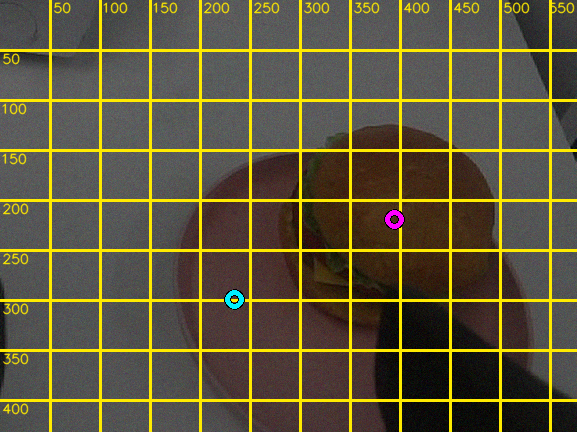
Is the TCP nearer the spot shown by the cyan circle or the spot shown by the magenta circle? the spot shown by the magenta circle
